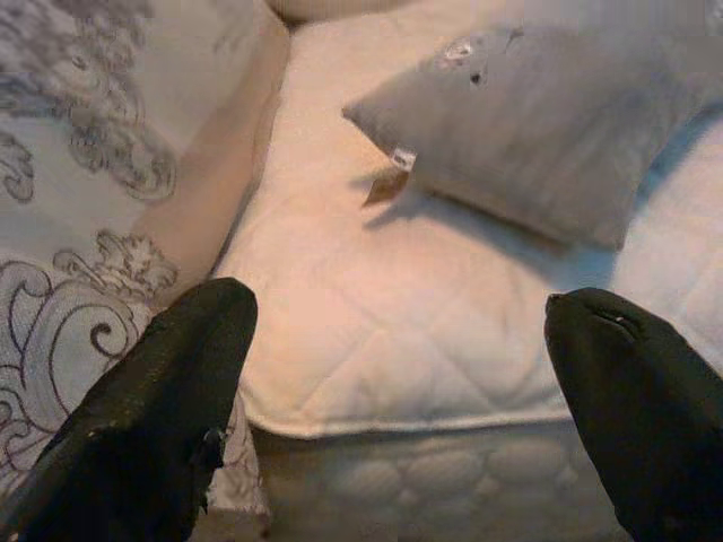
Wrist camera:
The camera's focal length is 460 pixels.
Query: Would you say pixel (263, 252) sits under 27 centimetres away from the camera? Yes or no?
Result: No
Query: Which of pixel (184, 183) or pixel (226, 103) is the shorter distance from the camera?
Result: Pixel (184, 183)
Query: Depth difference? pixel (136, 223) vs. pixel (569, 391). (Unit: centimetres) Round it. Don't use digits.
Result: Twenty-nine centimetres
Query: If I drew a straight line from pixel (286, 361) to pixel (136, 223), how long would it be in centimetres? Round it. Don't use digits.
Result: Seventeen centimetres
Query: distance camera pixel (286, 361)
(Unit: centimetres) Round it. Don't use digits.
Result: Thirty-six centimetres
